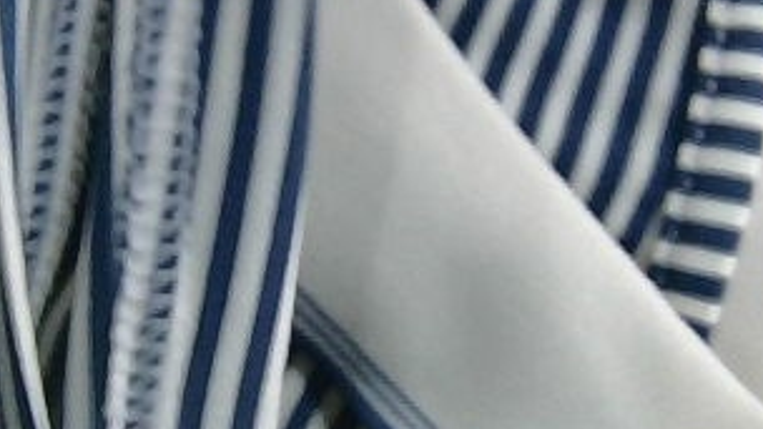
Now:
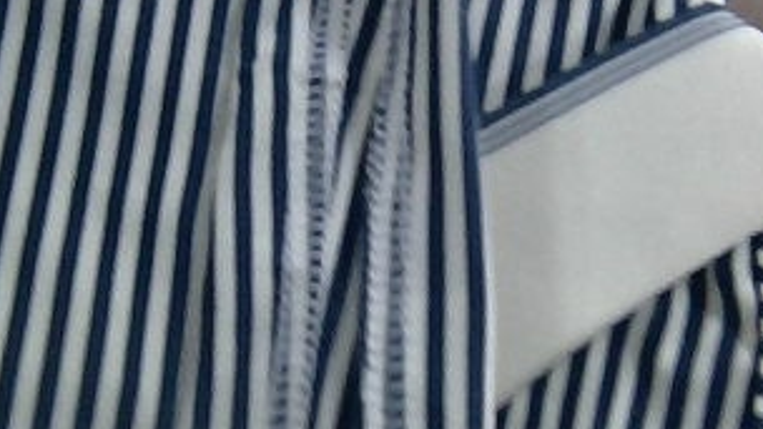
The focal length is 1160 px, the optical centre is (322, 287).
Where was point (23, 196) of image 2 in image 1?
out of view
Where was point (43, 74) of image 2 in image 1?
out of view
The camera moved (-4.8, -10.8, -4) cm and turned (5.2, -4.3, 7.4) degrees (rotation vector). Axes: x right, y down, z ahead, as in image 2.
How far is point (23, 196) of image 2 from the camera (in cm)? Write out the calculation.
Same point in image 1: out of view, so can't triangulate
Estimated depth ≈ 19.9 cm
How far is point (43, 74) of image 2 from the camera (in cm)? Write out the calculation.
Same point in image 1: out of view, so can't triangulate
Estimated depth ≈ 20.3 cm
